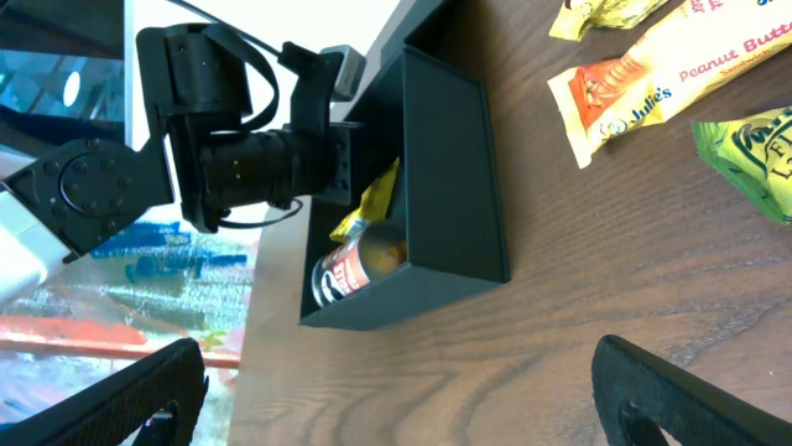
- Move the jaws to point at the yellow packet seen at (x=713, y=39): how far each way? Report lengths in m.
- The sideways and vertical offset from the gripper's axis to the yellow packet seen at (x=713, y=39) is 0.139 metres right and 0.071 metres up.
- What's the depth of the yellow packet seen at (x=713, y=39) in this frame? Report lengths in m.
- Seen from the camera, the yellow packet seen at (x=713, y=39) lies at a depth of 0.172 metres.
- To point the jaws dead-on at the green packet seen at (x=744, y=146), how much should they move horizontally and vertically in the tool frame? Report lengths in m.
- The sideways and vertical offset from the gripper's axis to the green packet seen at (x=744, y=146) is 0.125 metres right and 0.036 metres up.
- Estimate depth: the green packet seen at (x=744, y=146). Report lengths in m.
- The photo places the green packet seen at (x=744, y=146) at a depth of 0.142 metres.
